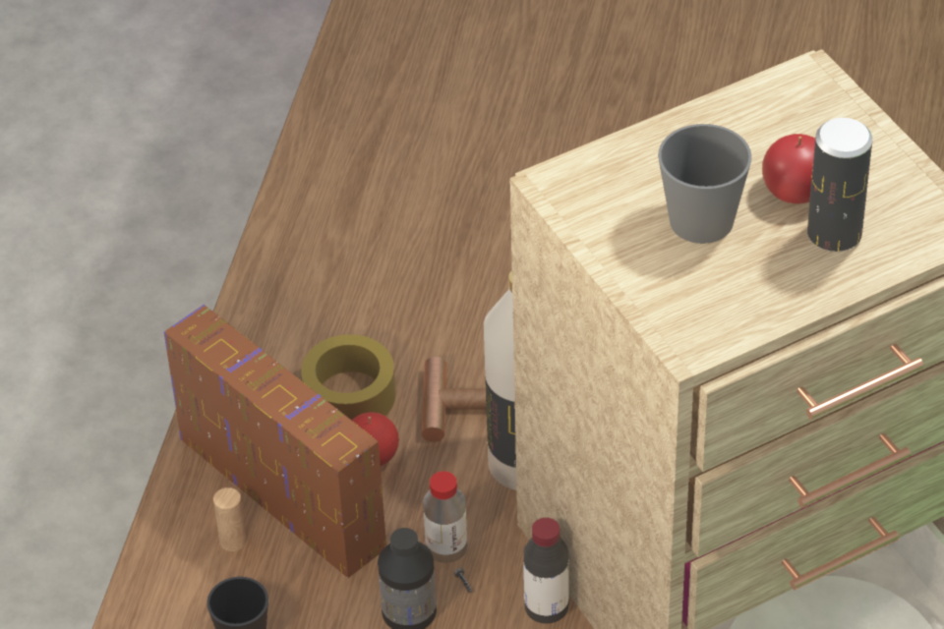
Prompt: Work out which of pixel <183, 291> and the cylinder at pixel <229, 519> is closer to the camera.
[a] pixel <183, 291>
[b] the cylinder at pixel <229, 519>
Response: [b] the cylinder at pixel <229, 519>

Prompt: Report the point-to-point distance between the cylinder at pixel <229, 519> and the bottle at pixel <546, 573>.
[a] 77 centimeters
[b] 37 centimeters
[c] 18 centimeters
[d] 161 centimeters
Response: [b] 37 centimeters

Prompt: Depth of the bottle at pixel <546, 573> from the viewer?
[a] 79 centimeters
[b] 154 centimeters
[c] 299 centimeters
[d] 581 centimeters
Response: [c] 299 centimeters

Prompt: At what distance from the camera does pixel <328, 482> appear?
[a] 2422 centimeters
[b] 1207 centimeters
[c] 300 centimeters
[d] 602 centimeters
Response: [c] 300 centimeters

